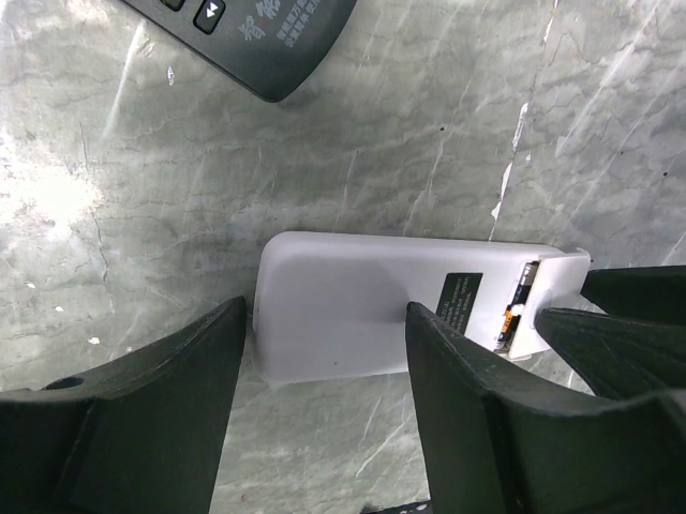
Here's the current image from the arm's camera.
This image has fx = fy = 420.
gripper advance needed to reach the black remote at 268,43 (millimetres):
22
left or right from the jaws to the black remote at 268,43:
left
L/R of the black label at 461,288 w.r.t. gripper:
right
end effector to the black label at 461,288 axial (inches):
0.4
